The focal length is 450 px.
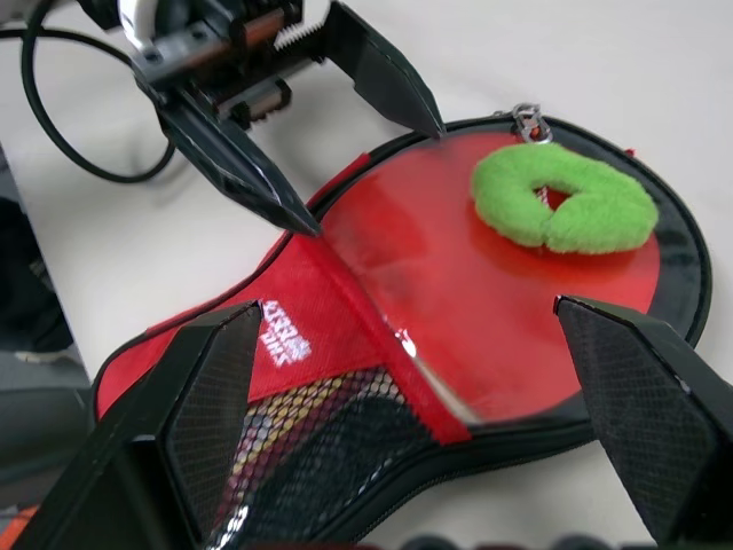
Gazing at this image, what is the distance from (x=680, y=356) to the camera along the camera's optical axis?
0.227ft

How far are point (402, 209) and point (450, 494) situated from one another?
0.411 ft

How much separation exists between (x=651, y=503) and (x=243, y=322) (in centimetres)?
7.8

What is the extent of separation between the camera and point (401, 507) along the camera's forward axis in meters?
0.167

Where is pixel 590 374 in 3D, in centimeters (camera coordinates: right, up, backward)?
(4.6, -2.0, -9.1)

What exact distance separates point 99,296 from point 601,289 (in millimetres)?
238

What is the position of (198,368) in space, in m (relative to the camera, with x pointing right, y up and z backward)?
(-0.025, -0.014, -0.069)

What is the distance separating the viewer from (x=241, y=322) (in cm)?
9.0

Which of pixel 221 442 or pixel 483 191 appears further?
pixel 483 191

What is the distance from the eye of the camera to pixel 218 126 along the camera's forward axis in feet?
0.498

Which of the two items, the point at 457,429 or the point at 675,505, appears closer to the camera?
the point at 675,505

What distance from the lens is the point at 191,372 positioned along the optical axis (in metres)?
0.068

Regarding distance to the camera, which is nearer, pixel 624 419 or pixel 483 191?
pixel 624 419

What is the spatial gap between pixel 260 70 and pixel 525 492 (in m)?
0.197

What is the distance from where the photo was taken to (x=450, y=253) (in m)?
0.206

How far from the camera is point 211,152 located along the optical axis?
150mm

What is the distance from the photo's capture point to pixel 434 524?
0.163 m

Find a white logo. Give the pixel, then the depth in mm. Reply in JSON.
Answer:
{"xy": [286, 334], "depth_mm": 191}
